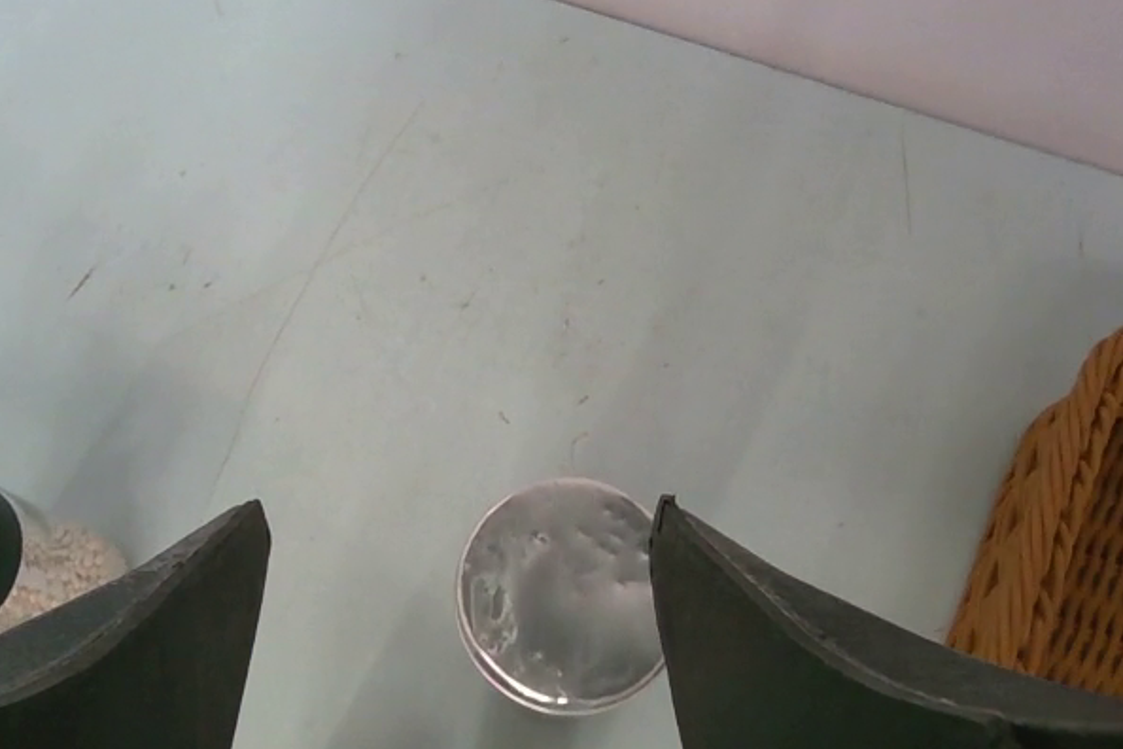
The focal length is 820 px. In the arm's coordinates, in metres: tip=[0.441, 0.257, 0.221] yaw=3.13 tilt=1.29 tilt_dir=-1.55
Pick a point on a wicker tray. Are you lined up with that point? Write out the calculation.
Wicker tray: at (1110, 596)
Spot straight below the gripper: (478, 589)
Gap right in the image ≈ 0.241 m
Gap up in the image ≈ 0.022 m
Image right, in the arm's axes = (cos(yaw), sin(yaw)) = (cos(3.13), sin(3.13)) = (-1.000, 0.012)
Image up, in the arm's axes = (-sin(yaw), cos(yaw)) = (-0.012, -1.000)
Move = gap right × image right + gap up × image up = 0.241 × (-1.000, 0.012) + 0.022 × (-0.012, -1.000) = (-0.241, -0.019) m
Target = tip + move = (0.441, 0.257) + (-0.241, -0.019) = (0.200, 0.238) m
Length of the move = √((-0.241)² + (-0.019)²) = 0.242 m
Lined up (within 0.02 m)? 0.242 ≥ 0.02, so no
